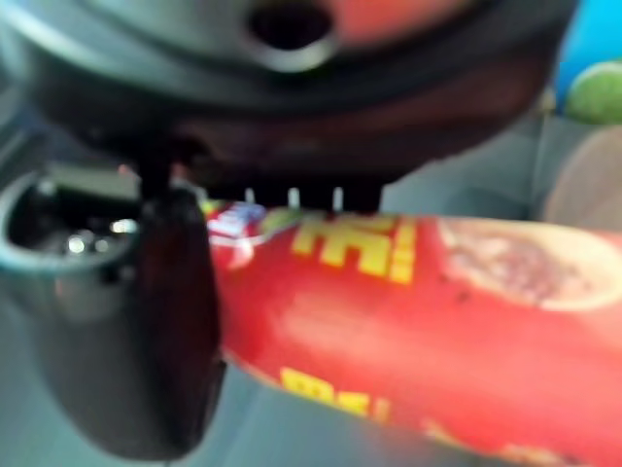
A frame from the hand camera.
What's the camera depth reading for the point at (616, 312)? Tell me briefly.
Approximately 6.7 centimeters.
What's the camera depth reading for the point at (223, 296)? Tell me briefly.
Approximately 7.9 centimeters.
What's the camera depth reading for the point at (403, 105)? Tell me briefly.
Approximately 4.9 centimeters.
